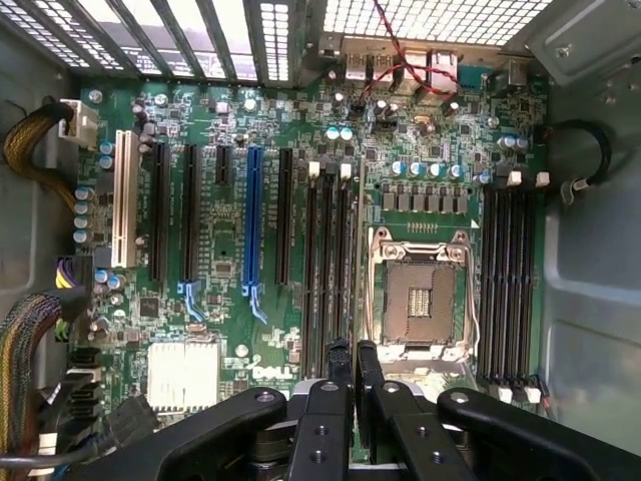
the finned silver heat sink measured width: 44 mm
depth of the green motherboard: 265 mm
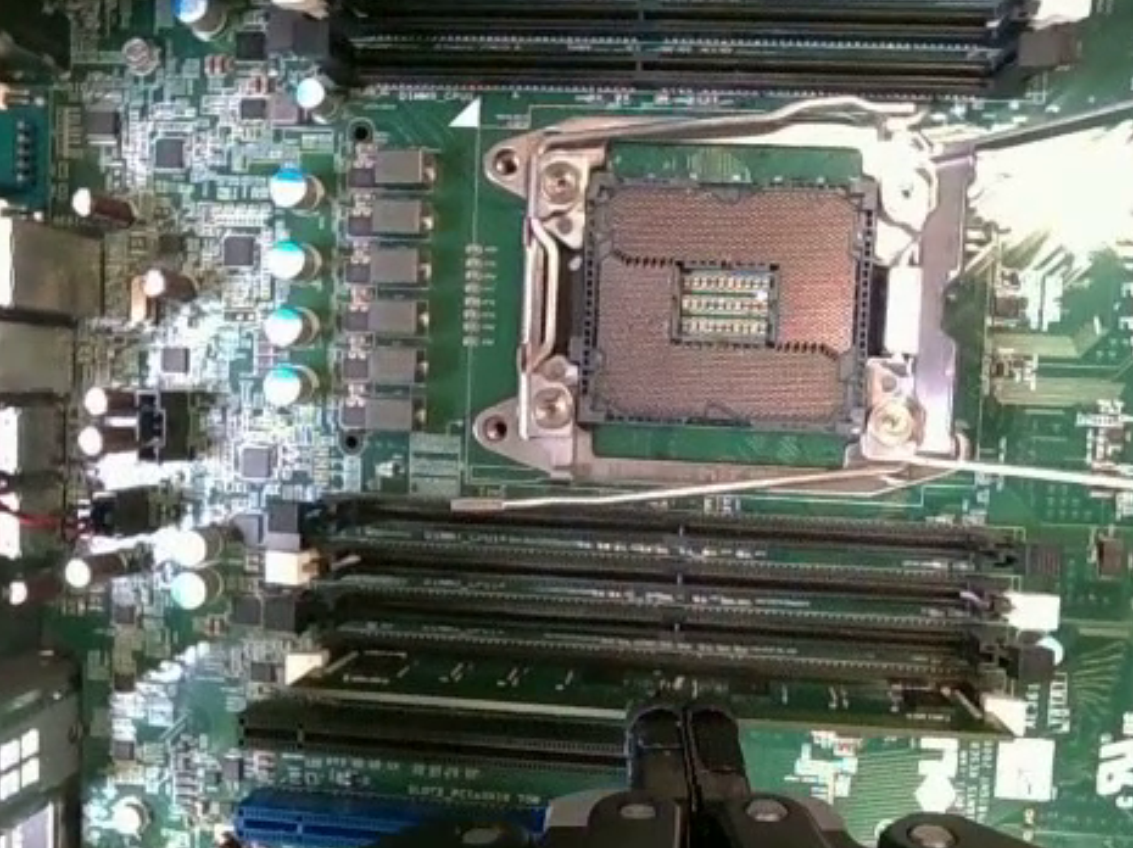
the empty processor socket measured width: 59 mm
depth of the empty processor socket: 199 mm
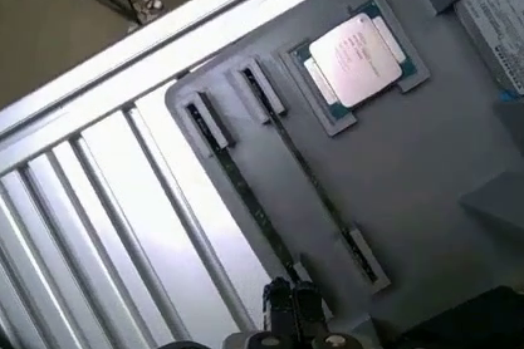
the silver processor chip measured width: 40 mm
depth of the ram: 285 mm
